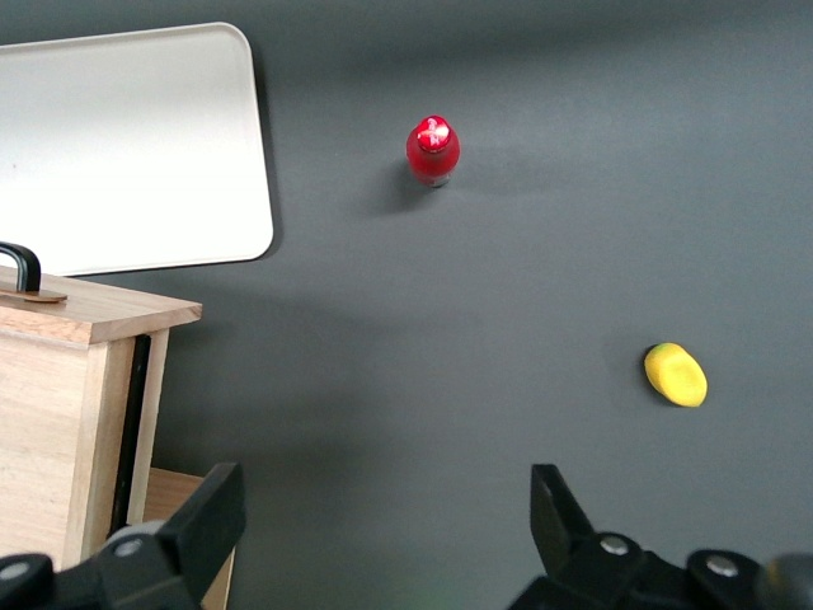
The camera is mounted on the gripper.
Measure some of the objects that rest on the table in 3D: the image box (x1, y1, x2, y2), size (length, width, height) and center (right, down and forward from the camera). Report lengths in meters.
red bottle: [406, 116, 461, 187], [0.047, 0.043, 0.172], [0.026, -0.144, 0.494] m
yellow lemon: [644, 343, 708, 407], [0.074, 0.053, 0.047], [0.315, 0.082, 0.578] m

